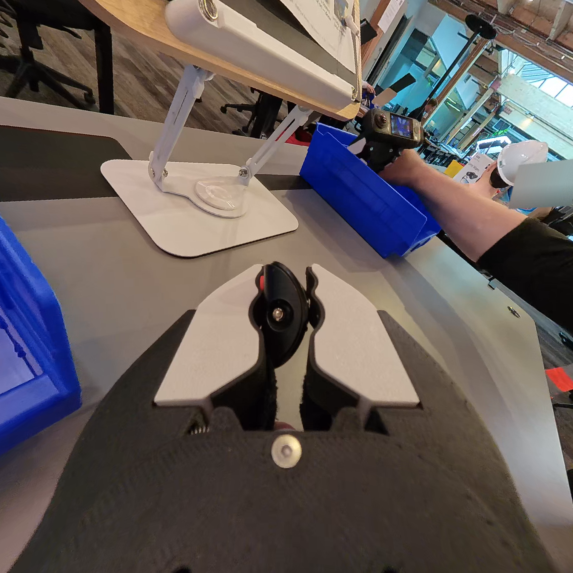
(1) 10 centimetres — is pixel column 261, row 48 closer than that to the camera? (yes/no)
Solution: No.
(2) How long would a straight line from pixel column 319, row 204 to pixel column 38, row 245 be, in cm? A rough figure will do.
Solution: About 41 centimetres.
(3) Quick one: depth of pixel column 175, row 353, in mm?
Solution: About 75 millimetres.
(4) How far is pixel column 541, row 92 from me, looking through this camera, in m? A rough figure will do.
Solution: About 4.86 metres.
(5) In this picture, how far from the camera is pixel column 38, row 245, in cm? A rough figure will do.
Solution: About 19 centimetres.
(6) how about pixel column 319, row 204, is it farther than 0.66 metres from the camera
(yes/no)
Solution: No.
